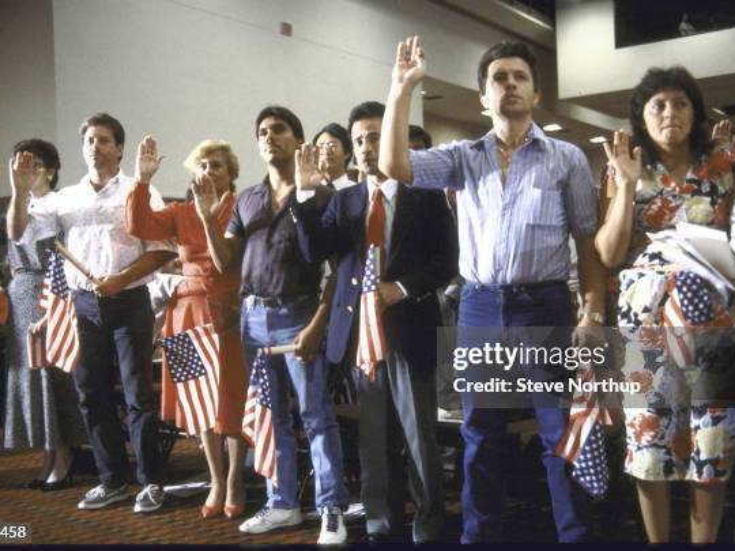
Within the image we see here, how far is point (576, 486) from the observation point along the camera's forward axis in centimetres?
236

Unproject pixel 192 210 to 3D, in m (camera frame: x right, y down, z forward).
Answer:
(-0.70, -0.26, 3.53)

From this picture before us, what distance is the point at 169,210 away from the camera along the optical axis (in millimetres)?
3550

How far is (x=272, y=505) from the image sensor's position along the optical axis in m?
3.20

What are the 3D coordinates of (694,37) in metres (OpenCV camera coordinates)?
(1.07, -0.78, 2.90)

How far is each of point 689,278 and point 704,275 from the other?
0.04m

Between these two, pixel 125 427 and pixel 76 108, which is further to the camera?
pixel 125 427

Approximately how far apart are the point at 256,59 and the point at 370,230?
1.79 meters

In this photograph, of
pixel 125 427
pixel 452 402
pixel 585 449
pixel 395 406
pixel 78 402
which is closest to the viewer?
pixel 585 449

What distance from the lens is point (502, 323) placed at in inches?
94.8

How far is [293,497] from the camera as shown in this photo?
3219 mm

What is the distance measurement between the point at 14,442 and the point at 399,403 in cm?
214

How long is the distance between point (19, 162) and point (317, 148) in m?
1.30

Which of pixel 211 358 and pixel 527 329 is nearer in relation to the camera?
pixel 527 329

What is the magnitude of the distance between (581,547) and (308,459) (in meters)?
1.59

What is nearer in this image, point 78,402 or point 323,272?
point 323,272

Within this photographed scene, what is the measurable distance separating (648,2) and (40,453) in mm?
3830

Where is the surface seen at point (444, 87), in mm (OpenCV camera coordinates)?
(340, -830, 3897)

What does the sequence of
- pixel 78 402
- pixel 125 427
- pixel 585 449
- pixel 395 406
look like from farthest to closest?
pixel 125 427 → pixel 78 402 → pixel 395 406 → pixel 585 449

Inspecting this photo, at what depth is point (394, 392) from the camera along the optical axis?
2794mm

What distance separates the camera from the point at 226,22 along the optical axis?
437 centimetres

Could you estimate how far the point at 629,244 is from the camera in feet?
7.71

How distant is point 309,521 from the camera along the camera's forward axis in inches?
130
